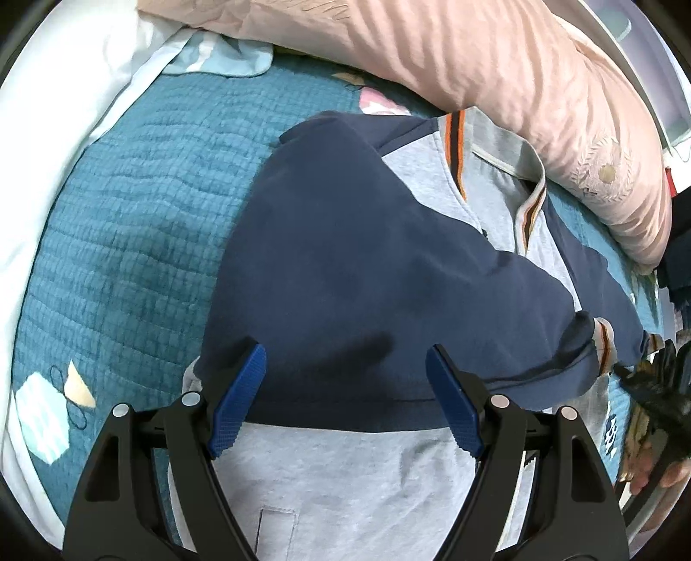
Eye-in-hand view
Operator: What distance separates the grey sweatshirt at pixel (345, 487) from the camera in metres? Digits only.
Robot: 0.114
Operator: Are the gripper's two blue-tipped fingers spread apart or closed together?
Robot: The two fingers are spread apart.
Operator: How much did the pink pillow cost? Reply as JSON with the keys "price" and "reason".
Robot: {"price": null, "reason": "The photo doesn't show what the pillow cost, so I can't tell."}
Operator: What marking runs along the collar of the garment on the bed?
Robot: The collar has orange and black stripes along its edge.
